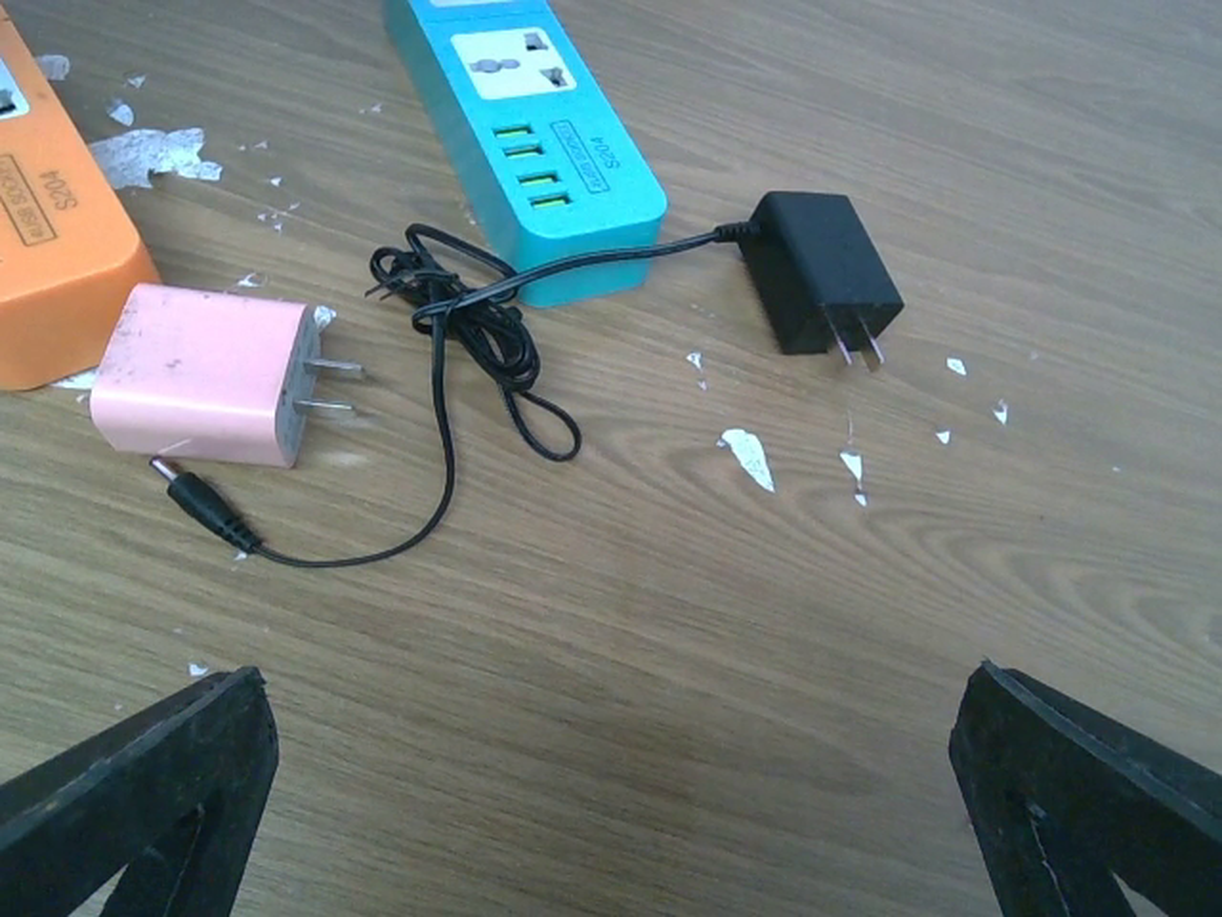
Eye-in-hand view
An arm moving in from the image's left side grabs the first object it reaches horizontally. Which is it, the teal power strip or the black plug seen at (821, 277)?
The teal power strip.
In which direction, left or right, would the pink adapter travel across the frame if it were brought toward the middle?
Right.
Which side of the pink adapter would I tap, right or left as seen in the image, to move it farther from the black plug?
Right.
